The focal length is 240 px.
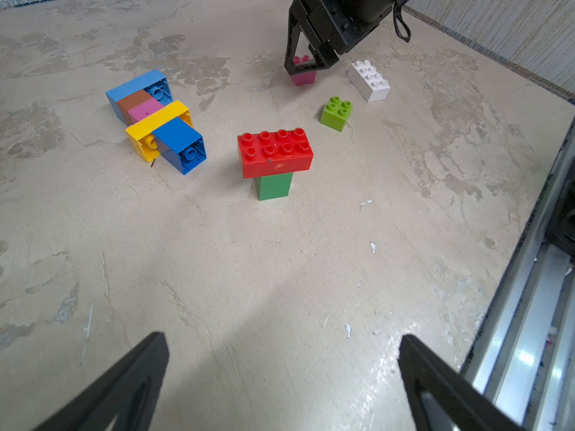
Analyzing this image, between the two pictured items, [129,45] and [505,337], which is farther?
[129,45]

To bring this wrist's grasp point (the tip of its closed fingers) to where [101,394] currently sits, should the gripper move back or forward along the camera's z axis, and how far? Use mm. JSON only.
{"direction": "back", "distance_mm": 31}

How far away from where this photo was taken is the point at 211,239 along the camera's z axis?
218 mm

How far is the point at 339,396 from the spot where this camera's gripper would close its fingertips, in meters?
0.114

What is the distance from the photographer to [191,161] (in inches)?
9.82

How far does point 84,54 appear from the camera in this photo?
31.4cm

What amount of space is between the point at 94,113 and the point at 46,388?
0.817ft

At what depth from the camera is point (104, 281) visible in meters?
0.191

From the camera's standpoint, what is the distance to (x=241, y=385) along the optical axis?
172 mm

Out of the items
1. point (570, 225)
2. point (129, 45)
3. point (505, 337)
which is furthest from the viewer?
point (129, 45)

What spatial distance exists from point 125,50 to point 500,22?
67.3cm

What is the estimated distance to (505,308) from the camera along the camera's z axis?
22.5cm

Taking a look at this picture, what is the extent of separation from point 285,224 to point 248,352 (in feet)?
0.346

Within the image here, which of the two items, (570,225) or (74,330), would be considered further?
(570,225)

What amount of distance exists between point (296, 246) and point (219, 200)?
87 millimetres

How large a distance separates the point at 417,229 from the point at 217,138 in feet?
0.777

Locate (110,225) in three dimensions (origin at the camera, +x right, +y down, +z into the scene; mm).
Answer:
(-156, 8, 213)

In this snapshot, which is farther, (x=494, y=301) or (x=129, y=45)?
(x=129, y=45)

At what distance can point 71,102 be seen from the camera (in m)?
0.273

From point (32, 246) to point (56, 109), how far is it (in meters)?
0.161

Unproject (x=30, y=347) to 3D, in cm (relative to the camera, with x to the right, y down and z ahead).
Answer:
(-17.6, 8.5, 16.6)

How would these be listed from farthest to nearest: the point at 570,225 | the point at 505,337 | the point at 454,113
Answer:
the point at 454,113 > the point at 570,225 > the point at 505,337

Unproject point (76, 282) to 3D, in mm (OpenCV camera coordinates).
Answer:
(-165, 49, 188)

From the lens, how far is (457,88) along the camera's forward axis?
0.399 meters

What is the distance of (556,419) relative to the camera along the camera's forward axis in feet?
0.616

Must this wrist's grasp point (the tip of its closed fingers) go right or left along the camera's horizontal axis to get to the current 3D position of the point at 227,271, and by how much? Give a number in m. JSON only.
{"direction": "left", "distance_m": 0.050}

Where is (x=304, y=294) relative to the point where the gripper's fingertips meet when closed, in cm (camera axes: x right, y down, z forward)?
(1.5, 1.4, 11.0)
